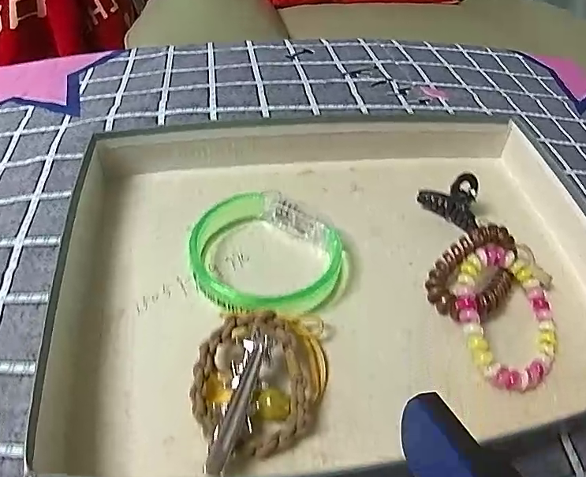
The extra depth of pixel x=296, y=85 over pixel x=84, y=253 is 7 inches.
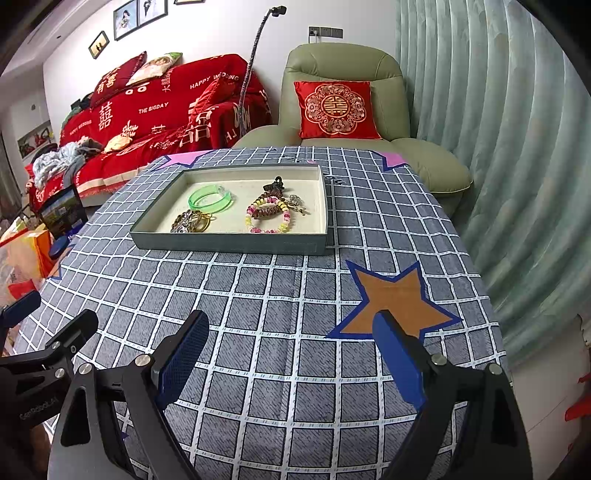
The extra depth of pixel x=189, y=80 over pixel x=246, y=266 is 36 inches.
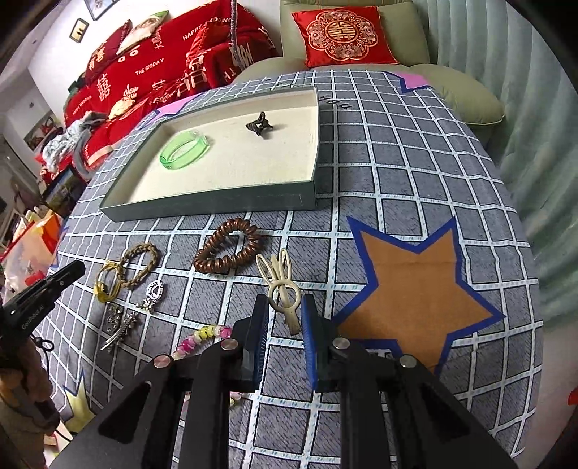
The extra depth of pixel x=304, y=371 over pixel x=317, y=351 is 2 inches.
